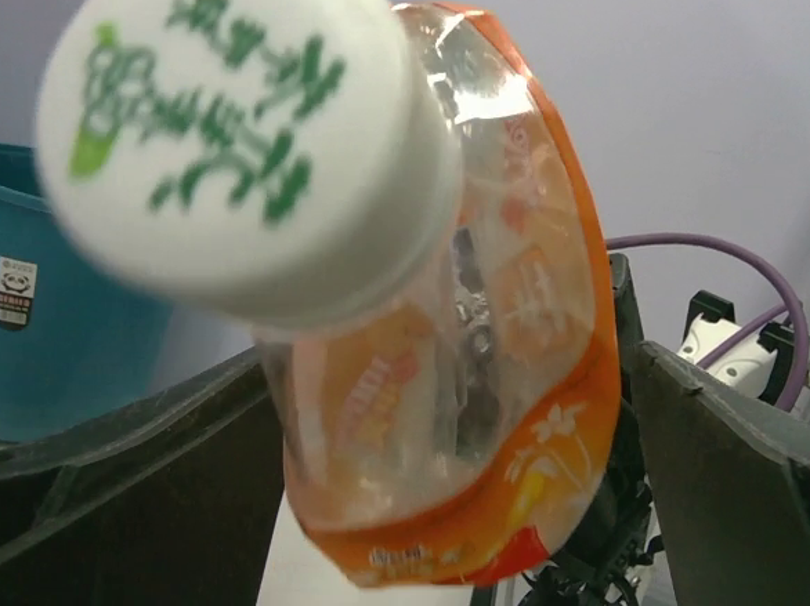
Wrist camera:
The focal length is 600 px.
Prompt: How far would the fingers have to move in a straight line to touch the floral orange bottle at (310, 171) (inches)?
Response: 4.3 in, roughly.

